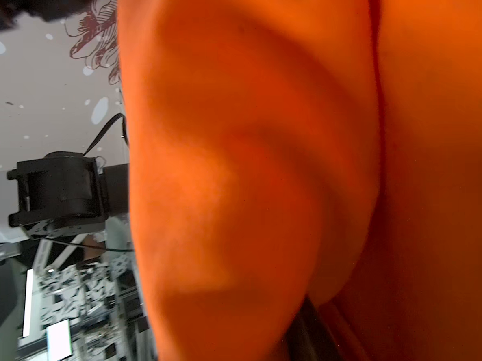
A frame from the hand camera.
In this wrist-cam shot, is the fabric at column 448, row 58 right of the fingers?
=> yep
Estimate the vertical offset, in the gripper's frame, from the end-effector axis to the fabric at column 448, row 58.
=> 77 millimeters up
